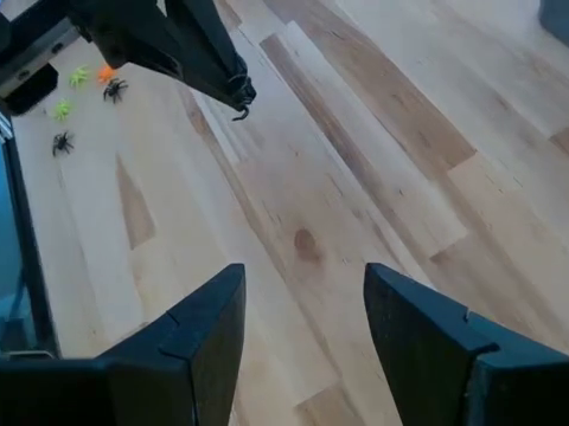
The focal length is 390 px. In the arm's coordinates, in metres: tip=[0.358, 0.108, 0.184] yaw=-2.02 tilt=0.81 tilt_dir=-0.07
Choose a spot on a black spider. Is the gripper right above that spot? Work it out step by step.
Black spider: pixel (117, 84)
Where the gripper would land: (385, 330)
Offset right in the image ≈ -0.279 m
Offset up in the image ≈ 0.289 m
Image right, in the arm's axes = (cos(yaw), sin(yaw)) = (cos(-2.02), sin(-2.02)) = (-0.434, -0.901)
Image up, in the arm's axes = (-sin(yaw), cos(yaw)) = (0.901, -0.434)
Move = offset right × image right + offset up × image up = -0.279 × (-0.434, -0.901) + 0.289 × (0.901, -0.434) = (0.381, 0.126) m
Goal = tip + move = (0.358, 0.108) + (0.381, 0.126) = (0.739, 0.234) m
Distance to move = √(0.381² + 0.126²) = 0.401 m
Lined up (within 0.02 m)? 0.401 ≥ 0.02, so no
